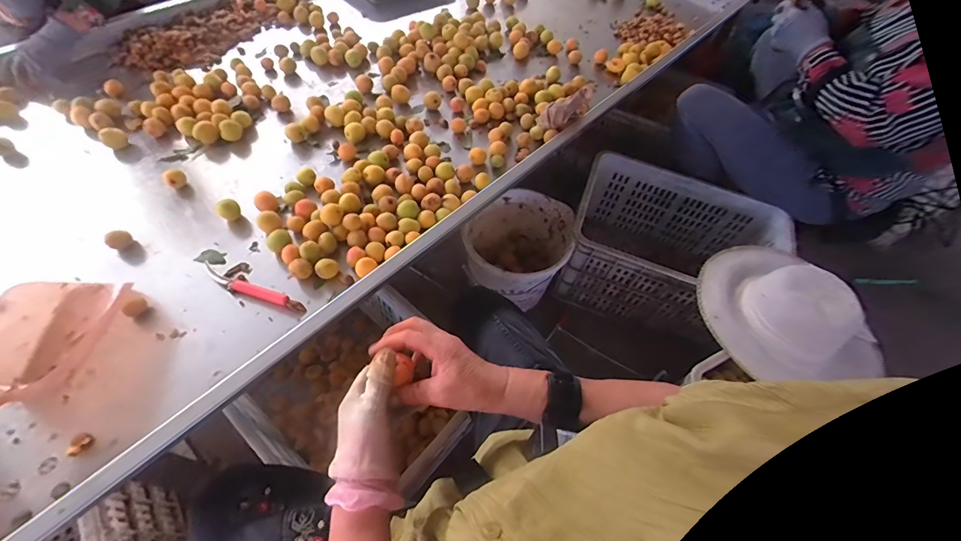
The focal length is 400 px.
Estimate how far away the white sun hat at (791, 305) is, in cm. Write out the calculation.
Edges: (699, 312), (865, 314)
True span ≈ 34.2 cm
Apparent span = √((865 − 699)² + (314 − 312)²) = 166 px
Depth = focal length × true span ÷ apparent span = 400 × 34.2 ÷ 166 = 82.4 cm
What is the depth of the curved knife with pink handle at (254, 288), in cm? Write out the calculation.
Edges: (207, 271), (306, 311)
True span ≈ 17.4 cm
Apparent span = √((306 − 207)² + (311 − 271)²) = 107 px
Depth = focal length × true span ÷ apparent span = 400 × 17.4 ÷ 107 = 65.0 cm
